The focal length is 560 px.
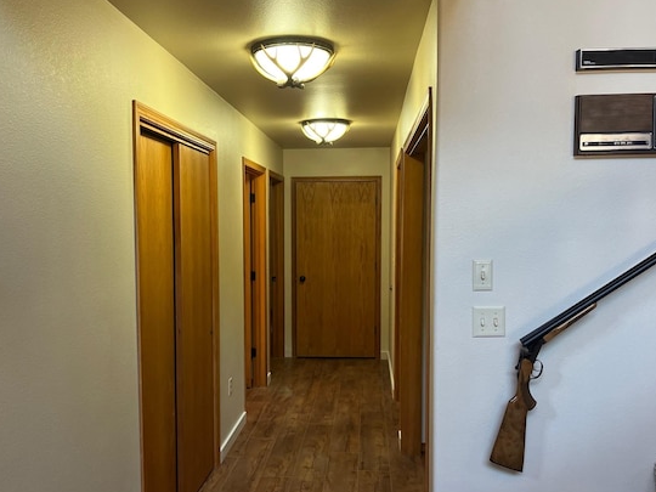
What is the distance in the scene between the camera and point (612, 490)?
6.52 feet

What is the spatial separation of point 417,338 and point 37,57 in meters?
2.59

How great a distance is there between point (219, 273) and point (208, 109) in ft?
3.14

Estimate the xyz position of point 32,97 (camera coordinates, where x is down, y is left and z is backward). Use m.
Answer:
(-0.41, 0.82, -1.53)

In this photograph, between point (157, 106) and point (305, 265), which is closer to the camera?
point (157, 106)

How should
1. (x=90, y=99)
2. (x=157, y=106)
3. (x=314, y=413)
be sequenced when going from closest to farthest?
(x=90, y=99) < (x=157, y=106) < (x=314, y=413)

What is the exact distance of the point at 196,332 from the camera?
2.98 meters

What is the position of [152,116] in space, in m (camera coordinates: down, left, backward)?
(-0.54, 0.73, -2.33)

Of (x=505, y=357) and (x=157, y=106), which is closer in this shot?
(x=505, y=357)

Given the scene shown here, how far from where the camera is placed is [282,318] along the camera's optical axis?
19.7 feet

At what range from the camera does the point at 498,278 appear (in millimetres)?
1979

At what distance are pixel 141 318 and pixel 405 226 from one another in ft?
5.68

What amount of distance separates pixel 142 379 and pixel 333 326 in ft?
12.5

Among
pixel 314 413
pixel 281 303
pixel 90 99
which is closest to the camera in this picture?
pixel 90 99

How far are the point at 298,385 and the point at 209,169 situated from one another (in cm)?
256

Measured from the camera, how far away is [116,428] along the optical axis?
79.3 inches

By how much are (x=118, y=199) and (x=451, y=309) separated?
126cm

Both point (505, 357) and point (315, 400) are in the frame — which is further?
point (315, 400)

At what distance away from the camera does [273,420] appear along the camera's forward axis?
4.14 metres

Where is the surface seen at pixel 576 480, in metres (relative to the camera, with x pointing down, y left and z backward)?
(0.82, -0.87, -1.99)

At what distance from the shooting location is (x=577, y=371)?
1.97 m

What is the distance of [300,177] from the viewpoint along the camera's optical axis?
19.6ft

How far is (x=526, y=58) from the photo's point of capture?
1934mm
